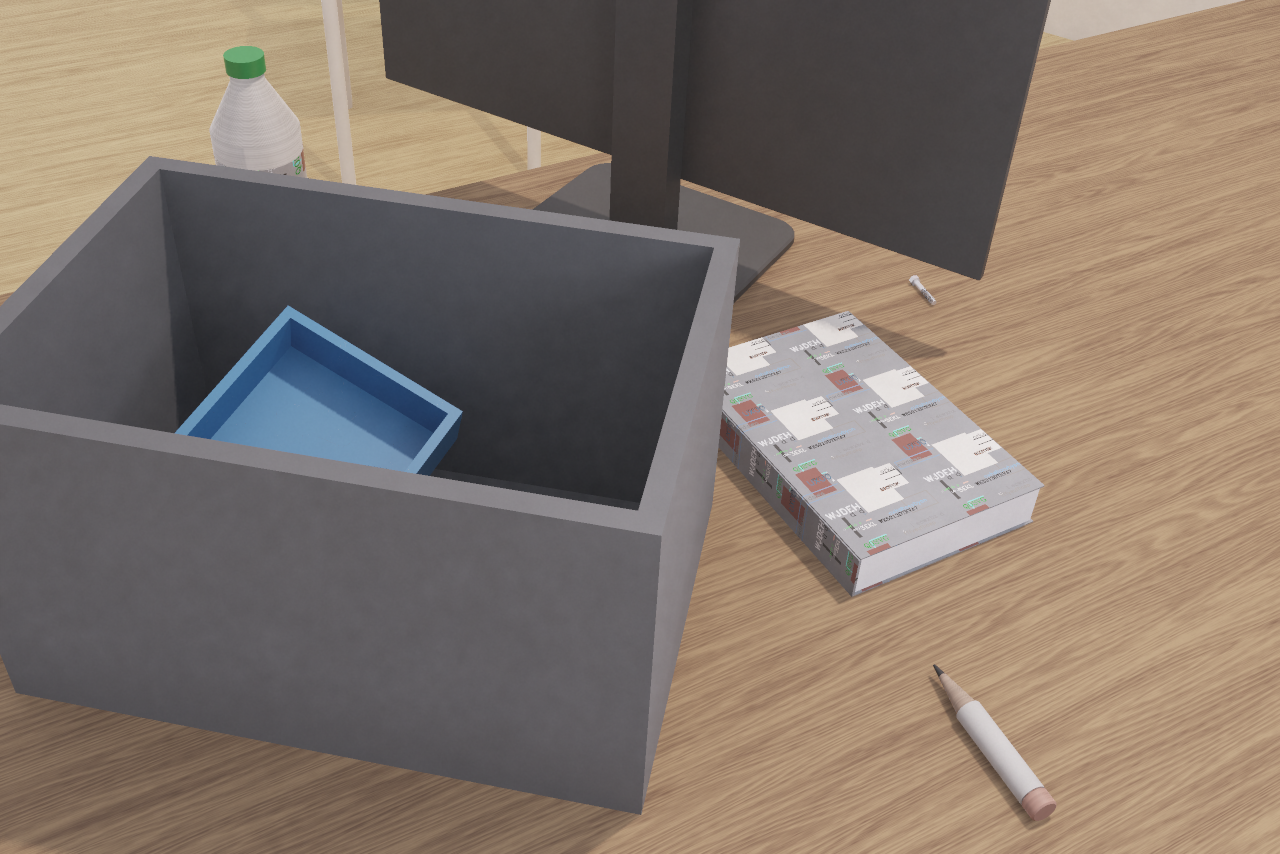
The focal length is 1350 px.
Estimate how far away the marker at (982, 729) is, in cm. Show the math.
Physical size ≈ 11.5 cm
Edge pixels: (934, 664), (1047, 815)
Apparent size = sqrt((1047 - 934)^2 + (815 - 664)^2) = 189 px
Depth = focal length * physical size / apparent size = 1350 * 11.5 / 189 = 82.1 cm
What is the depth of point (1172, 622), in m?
0.883
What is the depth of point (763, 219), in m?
1.229
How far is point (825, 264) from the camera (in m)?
1.195
